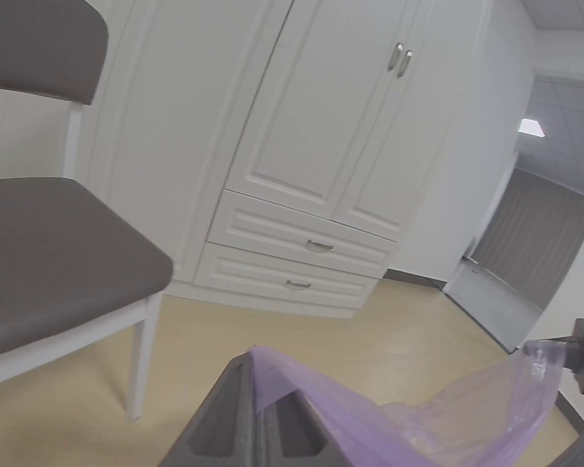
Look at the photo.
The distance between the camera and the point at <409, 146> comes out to 0.88 m.
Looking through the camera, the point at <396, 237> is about 1.05 m away.
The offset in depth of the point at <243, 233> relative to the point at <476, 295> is -2.05 m.
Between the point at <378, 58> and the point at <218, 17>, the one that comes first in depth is the point at <218, 17>.
